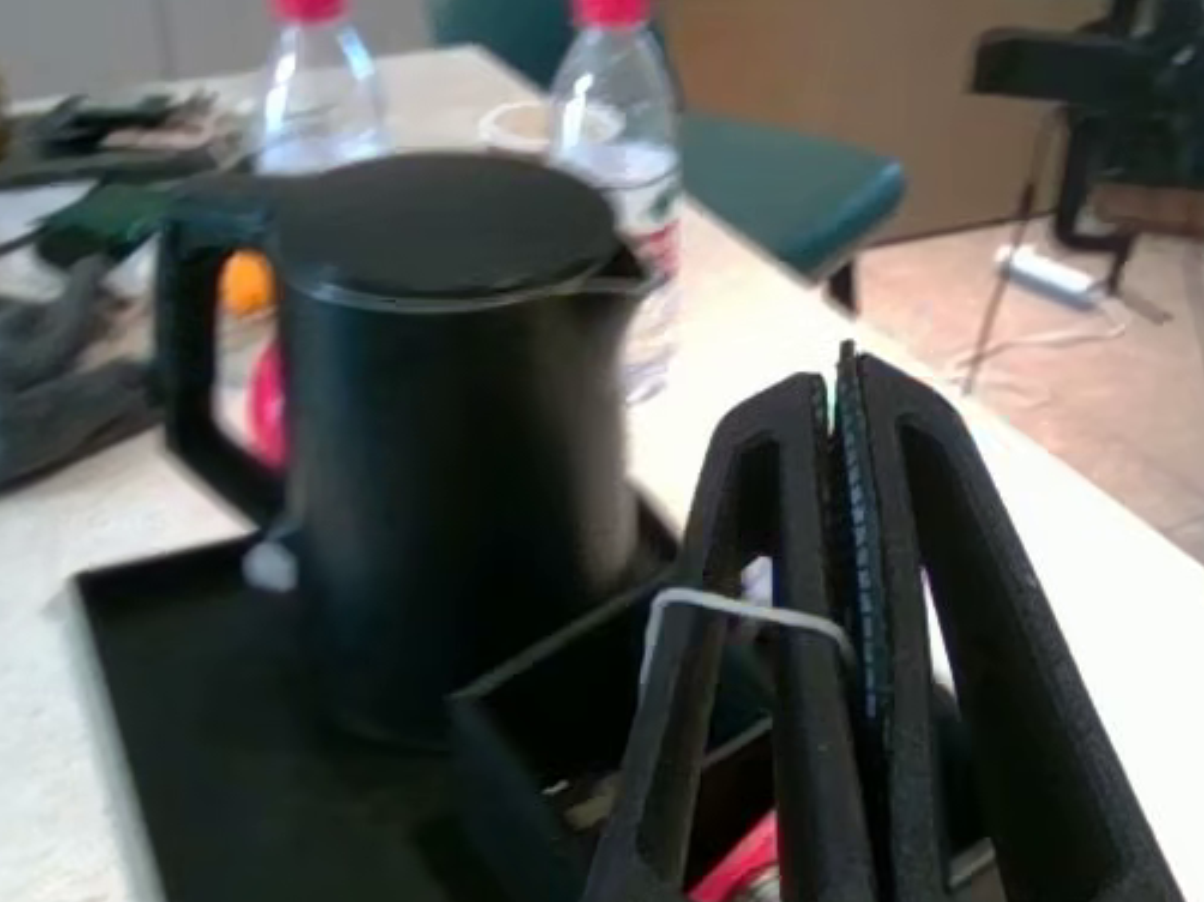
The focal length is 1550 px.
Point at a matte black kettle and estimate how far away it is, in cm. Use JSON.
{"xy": [452, 512], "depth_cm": 52.8}
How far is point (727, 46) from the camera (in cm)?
253.1
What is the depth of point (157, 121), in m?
1.075
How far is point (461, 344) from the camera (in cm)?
49.9
